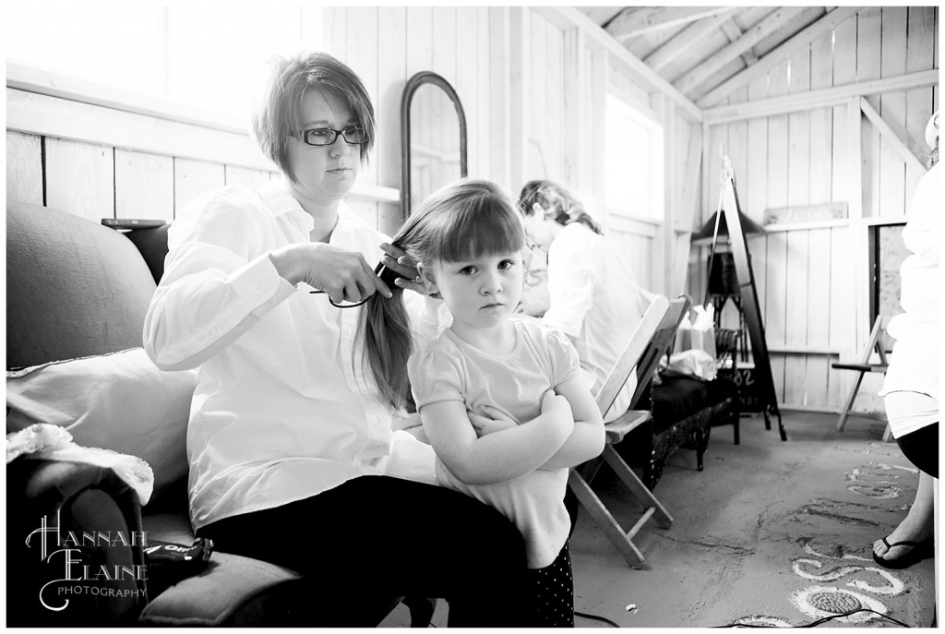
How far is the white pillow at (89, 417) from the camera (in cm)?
95.5
